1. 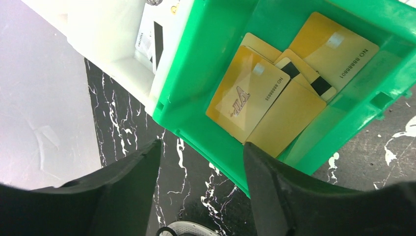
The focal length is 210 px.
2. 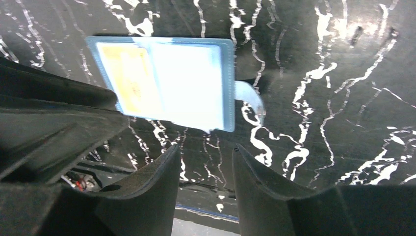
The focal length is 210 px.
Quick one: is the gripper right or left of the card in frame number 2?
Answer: right
